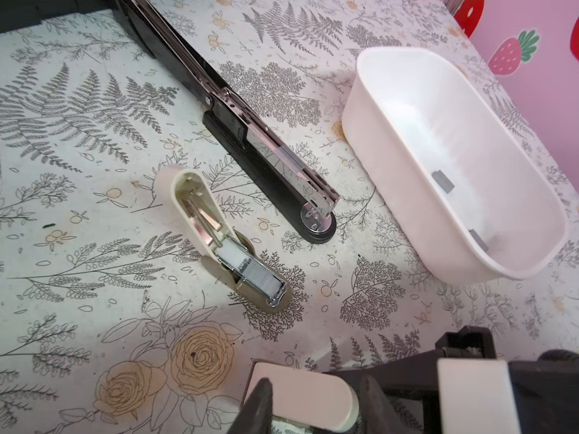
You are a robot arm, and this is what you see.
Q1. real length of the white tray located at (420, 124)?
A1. Roughly 23.6 centimetres.

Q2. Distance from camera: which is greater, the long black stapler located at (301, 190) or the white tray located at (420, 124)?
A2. That's the white tray.

